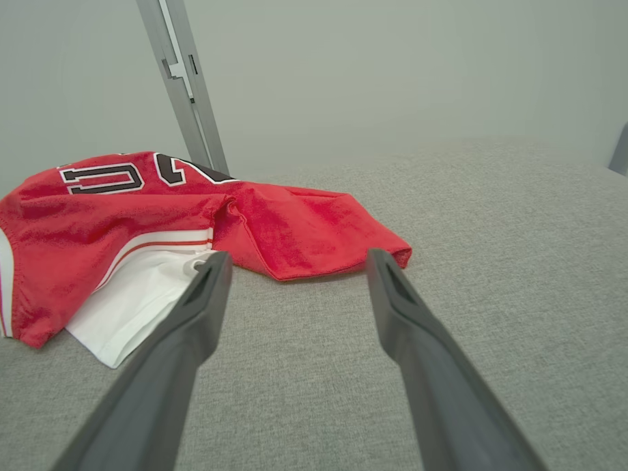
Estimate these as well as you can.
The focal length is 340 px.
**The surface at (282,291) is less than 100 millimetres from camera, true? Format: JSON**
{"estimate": false}

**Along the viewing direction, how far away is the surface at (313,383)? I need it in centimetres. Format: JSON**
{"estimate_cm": 19.6}

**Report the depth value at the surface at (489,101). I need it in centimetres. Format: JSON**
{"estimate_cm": 74.0}

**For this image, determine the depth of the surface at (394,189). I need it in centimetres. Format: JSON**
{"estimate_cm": 36.7}

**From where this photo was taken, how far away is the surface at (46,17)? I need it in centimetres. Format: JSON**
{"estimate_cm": 54.7}

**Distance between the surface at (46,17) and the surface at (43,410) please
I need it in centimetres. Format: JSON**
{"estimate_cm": 68.9}

